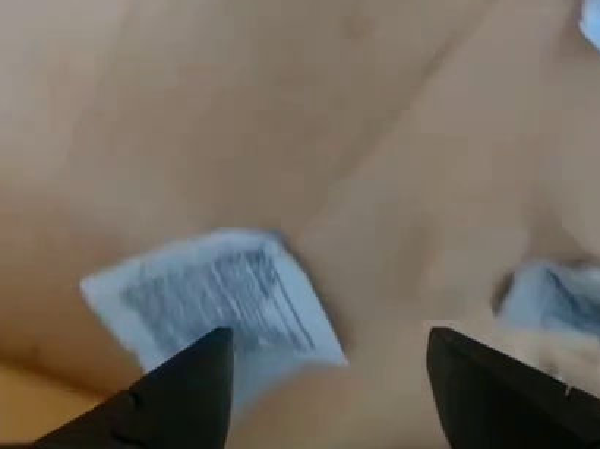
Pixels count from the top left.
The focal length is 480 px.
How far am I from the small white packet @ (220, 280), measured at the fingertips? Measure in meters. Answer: 0.029
